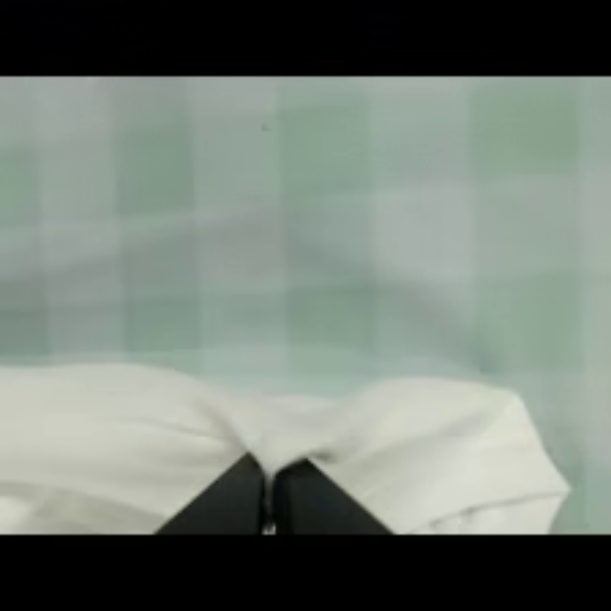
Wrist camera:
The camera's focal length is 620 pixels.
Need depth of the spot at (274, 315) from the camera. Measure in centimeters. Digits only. 27.3
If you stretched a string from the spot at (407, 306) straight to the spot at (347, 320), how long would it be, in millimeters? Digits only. 25
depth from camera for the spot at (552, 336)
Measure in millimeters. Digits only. 246
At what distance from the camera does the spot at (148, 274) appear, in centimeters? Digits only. 28.7
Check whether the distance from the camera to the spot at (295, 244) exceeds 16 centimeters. yes
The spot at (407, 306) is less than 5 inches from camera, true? no
